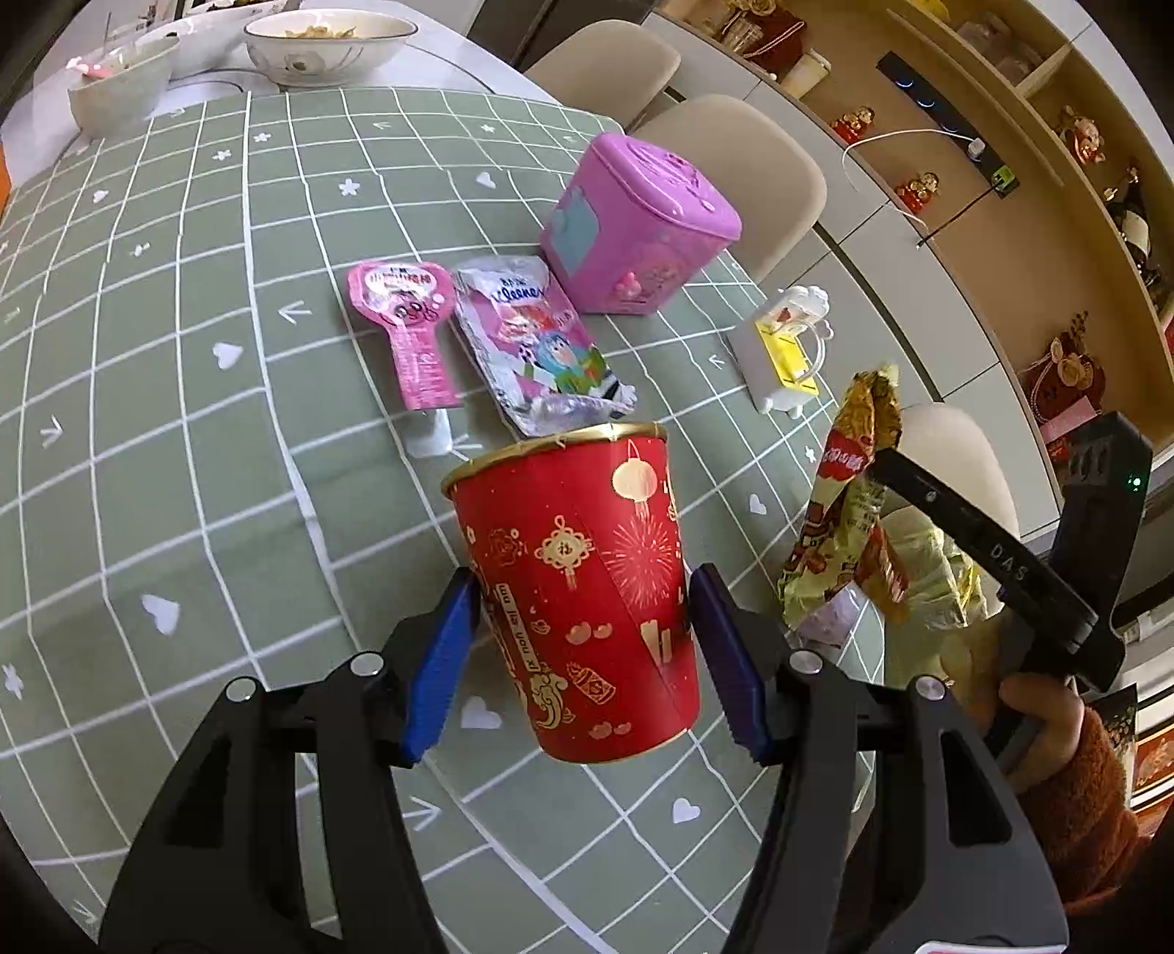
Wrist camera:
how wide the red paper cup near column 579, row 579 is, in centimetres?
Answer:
~5 cm
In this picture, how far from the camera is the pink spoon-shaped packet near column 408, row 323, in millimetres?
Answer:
~176 mm
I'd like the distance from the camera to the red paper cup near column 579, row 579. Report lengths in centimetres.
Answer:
~10 cm
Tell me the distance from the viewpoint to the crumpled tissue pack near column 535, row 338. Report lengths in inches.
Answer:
~8 in
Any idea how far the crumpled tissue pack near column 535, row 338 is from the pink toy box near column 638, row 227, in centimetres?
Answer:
~7 cm
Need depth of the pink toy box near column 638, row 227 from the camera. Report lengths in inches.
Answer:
~8 in
